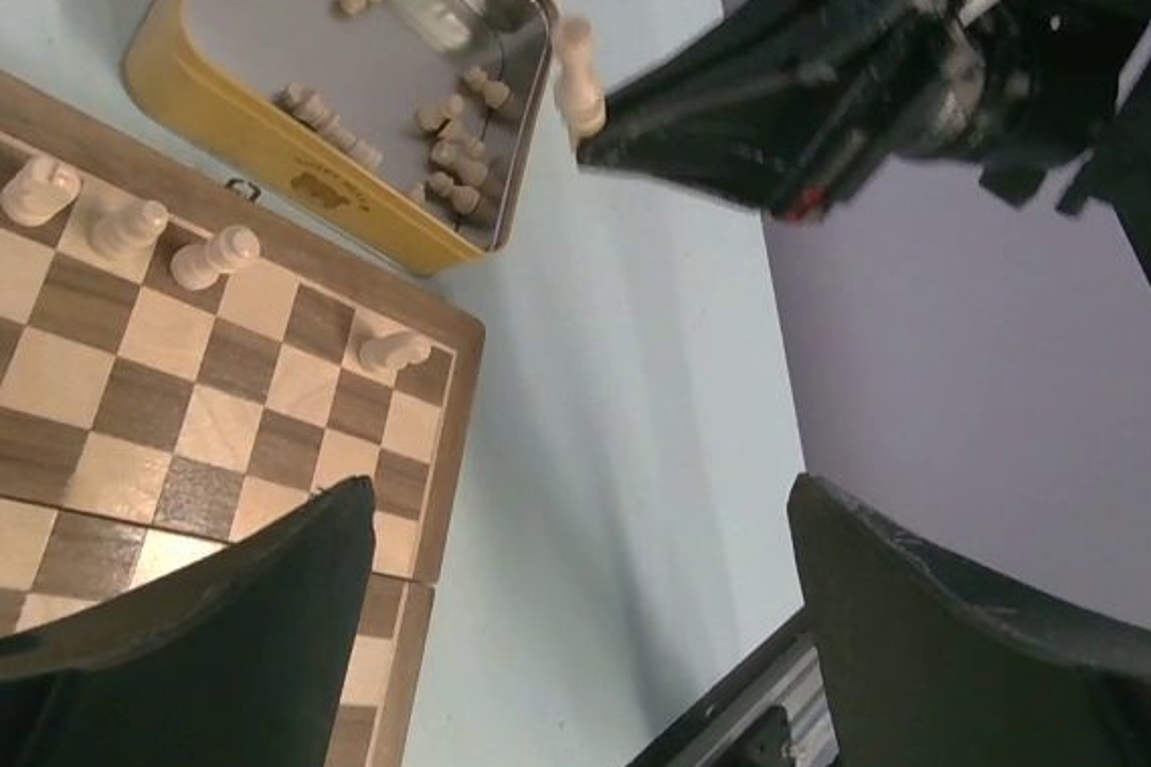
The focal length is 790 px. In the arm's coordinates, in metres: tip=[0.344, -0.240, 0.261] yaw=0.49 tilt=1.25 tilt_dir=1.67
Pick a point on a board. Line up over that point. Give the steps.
Board: pixel (130, 419)
Going straight down, the gripper lands at: (133, 504)
Error right in the image ≈ -0.005 m
Error up in the image ≈ 0.032 m
Image right, in the arm's axes = (cos(yaw), sin(yaw)) = (cos(0.49), sin(0.49)) = (0.882, 0.471)
Image up, in the arm's axes = (-sin(yaw), cos(yaw)) = (-0.471, 0.882)
Move = error right × image right + error up × image up = -0.005 × (0.882, 0.471) + 0.032 × (-0.471, 0.882) = (-0.019, 0.026) m
Goal = tip + move = (0.344, -0.240) + (-0.019, 0.026) = (0.325, -0.214) m
Distance to move = √((-0.019)² + 0.026²) = 0.032 m
Lined up to begin with (within 0.02 m)? 0.032 ≥ 0.02, so no
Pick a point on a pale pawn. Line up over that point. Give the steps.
Pale pawn: pixel (41, 191)
Going straight down, the gripper lands at: (133, 504)
Error right in the image ≈ -0.049 m
Error up in the image ≈ 0.100 m
Image right, in the arm's axes = (cos(yaw), sin(yaw)) = (cos(0.49), sin(0.49)) = (0.882, 0.471)
Image up, in the arm's axes = (-sin(yaw), cos(yaw)) = (-0.471, 0.882)
Move = error right × image right + error up × image up = -0.049 × (0.882, 0.471) + 0.100 × (-0.471, 0.882) = (-0.090, 0.065) m
Goal = tip + move = (0.344, -0.240) + (-0.090, 0.065) = (0.254, -0.175) m
Distance to move = √((-0.090)² + 0.065²) = 0.111 m
Lined up to begin with (within 0.02 m)? 0.111 ≥ 0.02, so no
